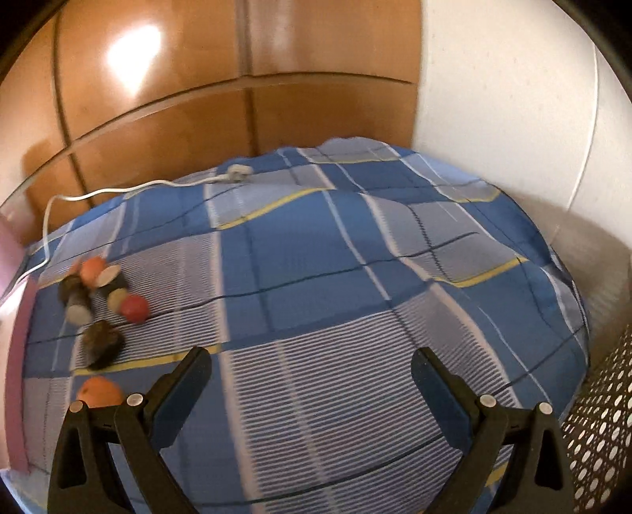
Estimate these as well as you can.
Find a plug. Give the pixel, then the depth in meters.
column 237, row 172, 0.316 metres
What's the depth of the spot at pixel column 372, row 140 in this frame? Answer in a sentence.
The spot at pixel column 372, row 140 lies at roughly 0.433 metres from the camera.
